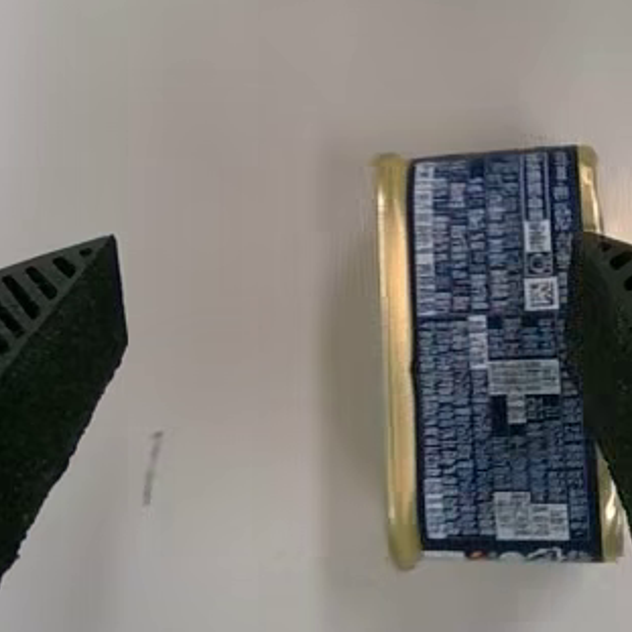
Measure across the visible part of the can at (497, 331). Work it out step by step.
Real size ~ 10.1 cm
Opposite edges: (490, 153), (506, 557)
Apparent size = sqrt((506 - 490)**2 + (557 - 153)**2) = 404 px
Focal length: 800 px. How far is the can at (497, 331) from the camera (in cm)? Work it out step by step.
Distance = focal length * real size / apparent size = 800 * 10.1 / 404 = 20.0 cm
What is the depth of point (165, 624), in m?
0.25
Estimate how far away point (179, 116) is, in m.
0.27
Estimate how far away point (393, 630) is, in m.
0.23
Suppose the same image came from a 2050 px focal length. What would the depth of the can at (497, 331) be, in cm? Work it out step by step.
Distance = focal length * real size / apparent size = 2050 * 10.1 / 404 = 51.2 cm
